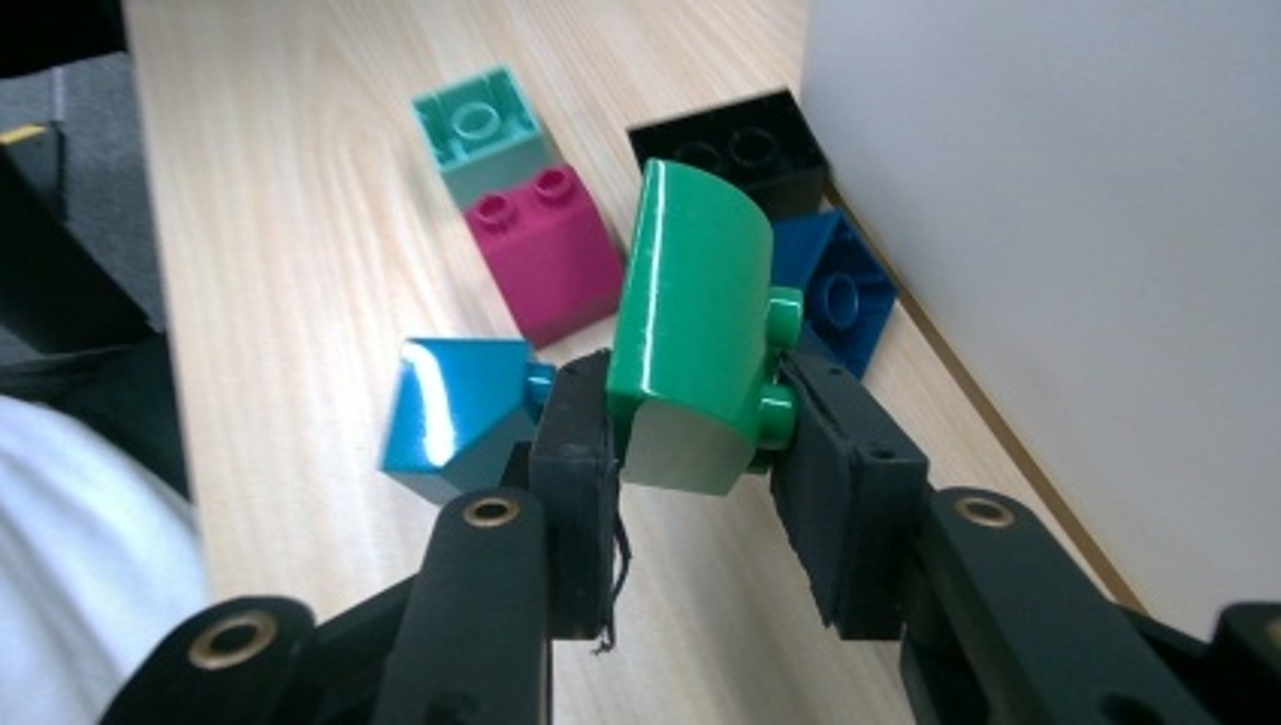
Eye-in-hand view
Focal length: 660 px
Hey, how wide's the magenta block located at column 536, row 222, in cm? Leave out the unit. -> 3.1
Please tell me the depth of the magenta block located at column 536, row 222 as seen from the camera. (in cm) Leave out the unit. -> 16.6
